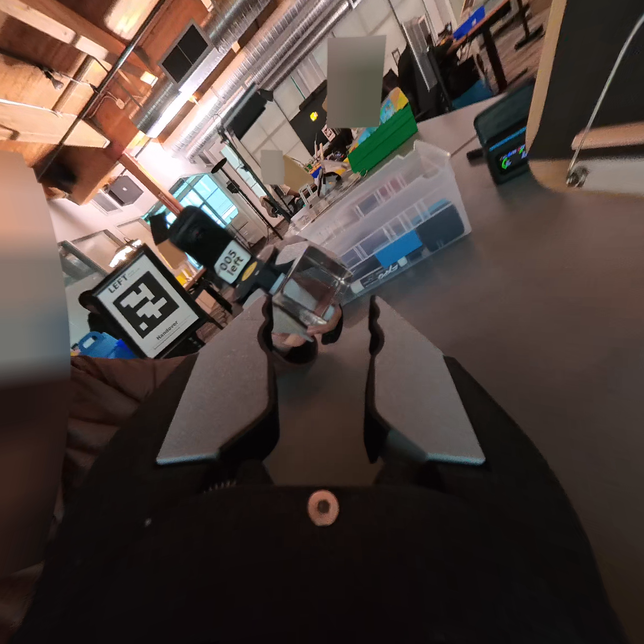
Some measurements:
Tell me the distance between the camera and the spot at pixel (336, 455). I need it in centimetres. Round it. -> 25 centimetres
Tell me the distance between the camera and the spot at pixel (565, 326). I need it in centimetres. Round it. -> 20 centimetres
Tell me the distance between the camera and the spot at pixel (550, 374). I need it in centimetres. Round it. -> 18 centimetres
